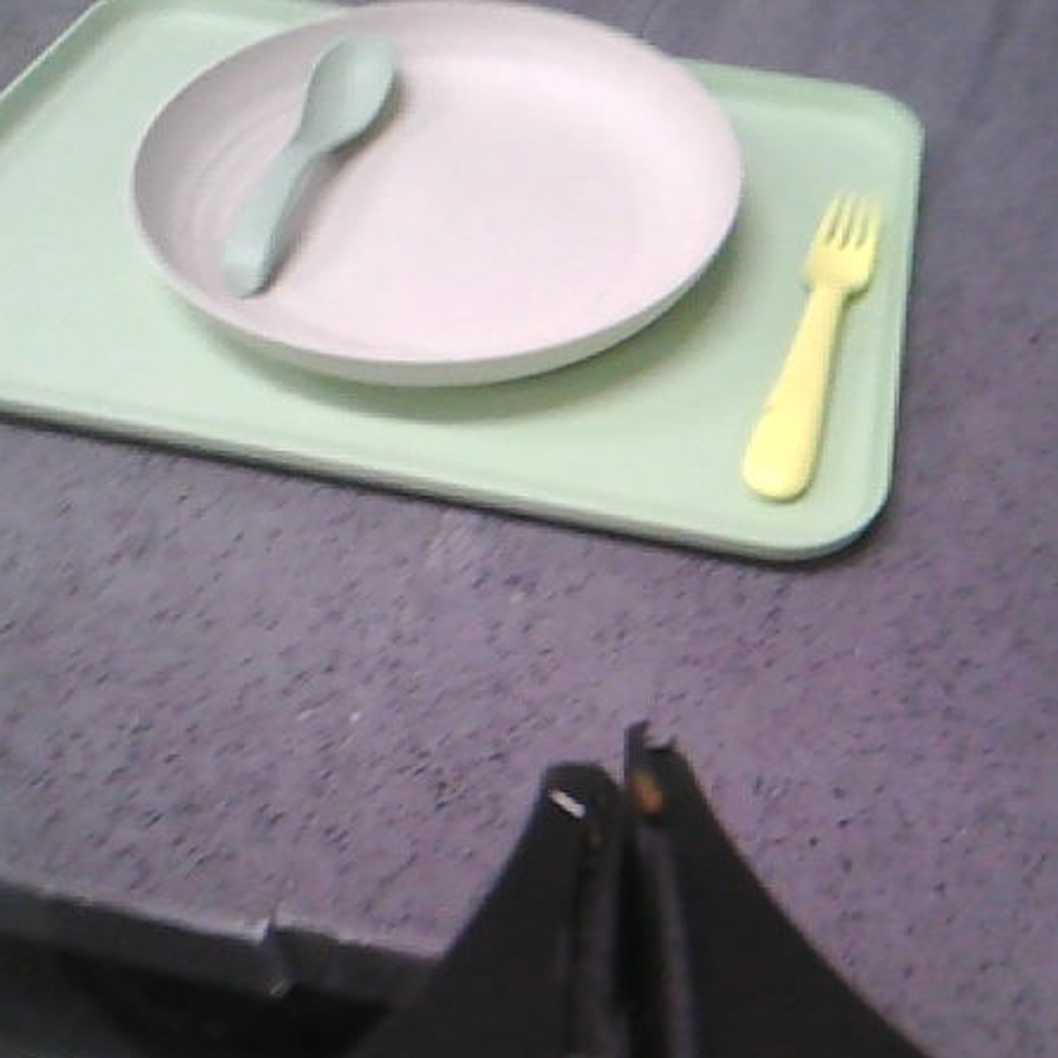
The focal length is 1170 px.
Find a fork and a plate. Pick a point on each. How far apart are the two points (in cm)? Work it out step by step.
Fork: pixel (838, 262), depth: about 45.0 cm
Plate: pixel (544, 188), depth: about 47.7 cm
Difference across the image: about 12.0 cm
Depth difference = 47.7 - 45.0 = 2.7 cm
Straight-line distance = sqrt(difference across the image^2 + depth difference^2) = sqrt(12.0^2 + 2.7^2) = 12.3 cm
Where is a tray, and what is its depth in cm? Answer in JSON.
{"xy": [5, 290], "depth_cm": 42.3}
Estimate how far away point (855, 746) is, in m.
0.319
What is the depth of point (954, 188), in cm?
49.7
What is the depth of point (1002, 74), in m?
0.560
